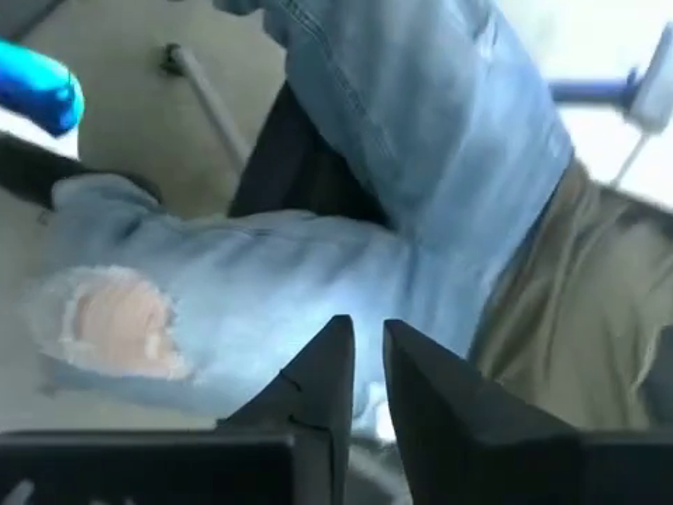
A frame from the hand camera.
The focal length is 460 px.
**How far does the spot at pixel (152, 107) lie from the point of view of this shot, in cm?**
The range from the camera to the spot at pixel (152, 107) is 81.5 cm.

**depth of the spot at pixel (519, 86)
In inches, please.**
Looking through the camera, the spot at pixel (519, 86) is about 16.6 in away.

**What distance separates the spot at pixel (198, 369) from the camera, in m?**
In this image, the depth of the spot at pixel (198, 369) is roughly 0.361 m.

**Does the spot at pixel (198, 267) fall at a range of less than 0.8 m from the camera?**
yes

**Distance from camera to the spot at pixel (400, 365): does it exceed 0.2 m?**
no

